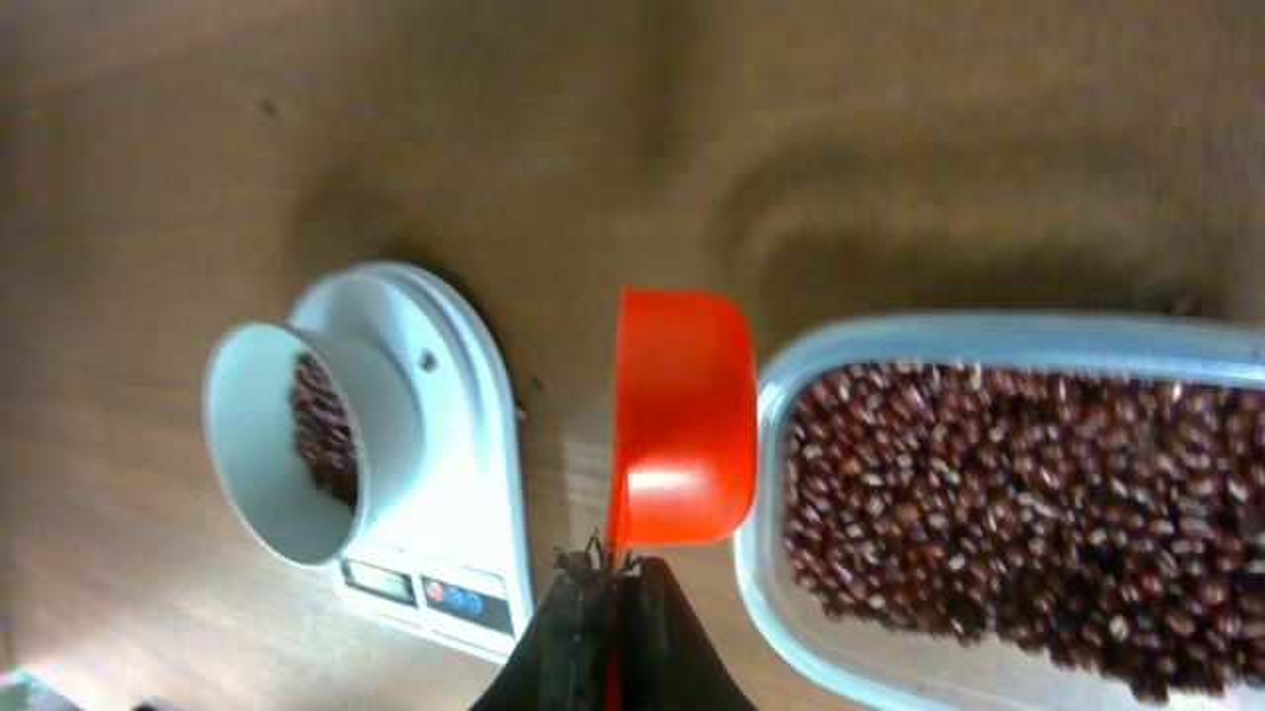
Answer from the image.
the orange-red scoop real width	0.028 m
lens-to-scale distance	0.365 m
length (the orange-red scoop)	0.051 m
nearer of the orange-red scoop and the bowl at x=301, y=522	the orange-red scoop
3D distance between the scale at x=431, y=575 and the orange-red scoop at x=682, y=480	0.291 m
